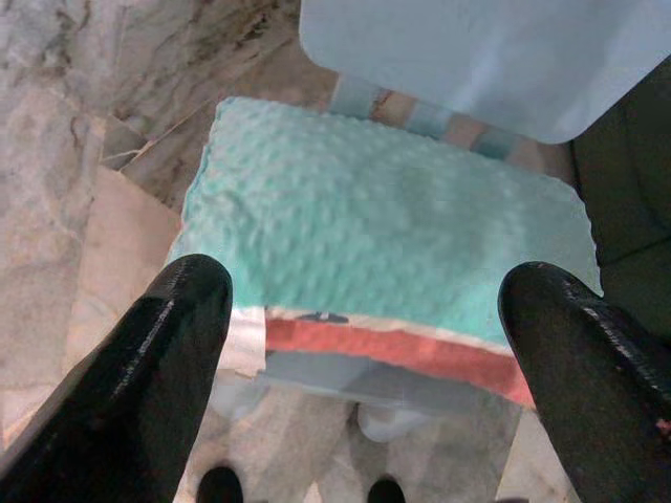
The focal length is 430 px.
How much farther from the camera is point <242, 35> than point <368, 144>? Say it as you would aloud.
six hundred fifty-five millimetres
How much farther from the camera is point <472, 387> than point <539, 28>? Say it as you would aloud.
one hundred fourteen millimetres
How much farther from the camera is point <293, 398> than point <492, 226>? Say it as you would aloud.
three hundred thirty-five millimetres
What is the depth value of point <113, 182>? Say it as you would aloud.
eight hundred six millimetres
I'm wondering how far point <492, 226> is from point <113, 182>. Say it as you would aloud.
seven hundred nine millimetres
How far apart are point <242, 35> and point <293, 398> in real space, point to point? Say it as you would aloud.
eight hundred seventy-nine millimetres
